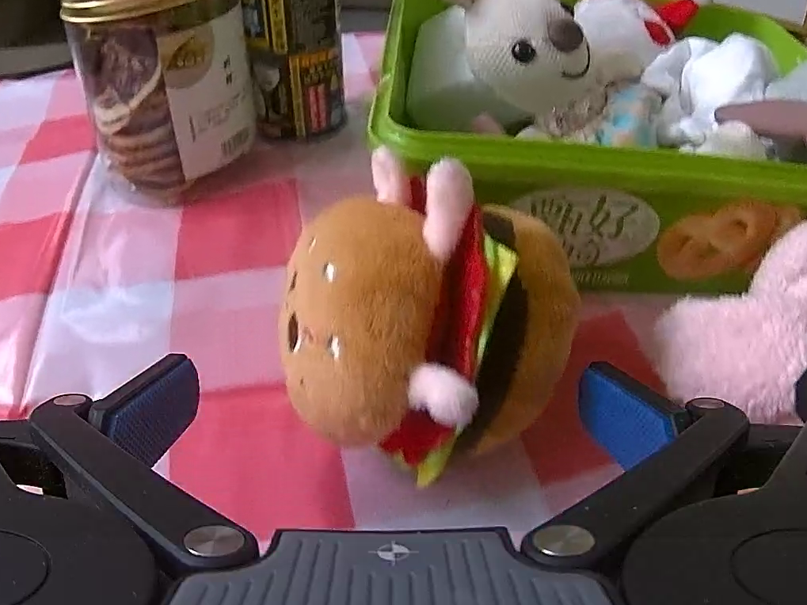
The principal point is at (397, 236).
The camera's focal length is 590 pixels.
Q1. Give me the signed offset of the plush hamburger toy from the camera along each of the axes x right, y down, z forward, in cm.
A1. (0.9, 1.8, 13.0)

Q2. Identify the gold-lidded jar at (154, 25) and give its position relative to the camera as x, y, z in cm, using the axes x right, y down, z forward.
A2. (-9.5, -8.2, 21.4)

